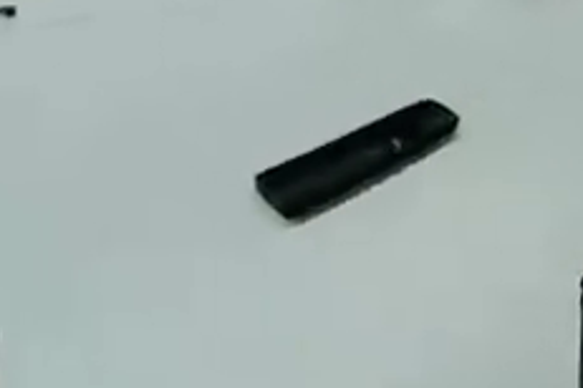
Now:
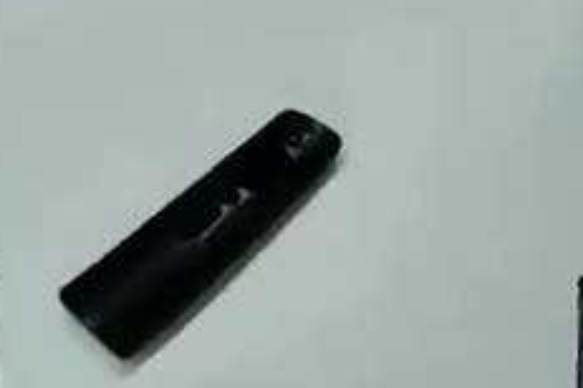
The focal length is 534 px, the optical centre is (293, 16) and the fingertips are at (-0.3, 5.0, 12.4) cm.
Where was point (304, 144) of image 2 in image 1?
[433, 123]
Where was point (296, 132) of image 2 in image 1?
[430, 115]
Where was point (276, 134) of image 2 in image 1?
[416, 113]
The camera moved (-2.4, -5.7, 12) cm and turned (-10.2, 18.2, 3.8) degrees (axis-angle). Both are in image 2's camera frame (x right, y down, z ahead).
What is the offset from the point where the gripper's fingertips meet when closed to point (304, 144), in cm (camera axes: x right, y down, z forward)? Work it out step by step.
In image 1: (433, 123)
Lens distortion: small
Corrected for the turn = (433, 123) rotated by (10.2, -18.2, -3.8) degrees = (262, 21)
Disparity in y = 21 - 144 = -123 px
Pixels from centre = 21 - 16 = 5 px
Depth = (focal length * move down - pixels from centre * move ahead) / disparity = (534 * (-5.7) - 5 * 12) / (-123) = (-3043.8 - 60) / (-123) = -3103.8 / (-123) = 25.2 cm
Right of the camera: about 0.5 cm
Down from the camera: about 6.2 cm
Offset = (right, down, depth) - fingertips = (0.5, 6.2, 25.2) - (-0.3, 5.0, 12.4) = (0.8, 1.2, 12.8) cm
Between the fingers? no
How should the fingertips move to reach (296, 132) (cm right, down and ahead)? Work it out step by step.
In image 1: (430, 115)
Lens distortion: small
Corrected for the turn = (430, 115) rotated by (10.2, -18.2, -3.8) degrees = (259, 13)
Disparity in y = 13 - 132 = -119 px
Pixels from centre = 13 - 16 = -3 px
Depth = (focal length * move down - pixels from centre * move ahead) / disparity = (534 * (-5.7) - (-3) * 12) / (-119) = (-3043.8 - (-36)) / (-119) = -3007.8 / (-119) = 25.3 cm
Right of the camera = (x - centre x) * depth / focal length = (296 - 293) * 25.3 / 534 = 0.1 cm
Down from the camera = (y - centre y) * depth / focal length = (132 - 16) * 25.3 / 534 = 5.5 cm
Offset = (right, down, depth) - fingertips = (0.1, 5.5, 25.3) - (-0.3, 5.0, 12.4) = (0.4, 0.5, 12.9) cm
Between the fingers? no
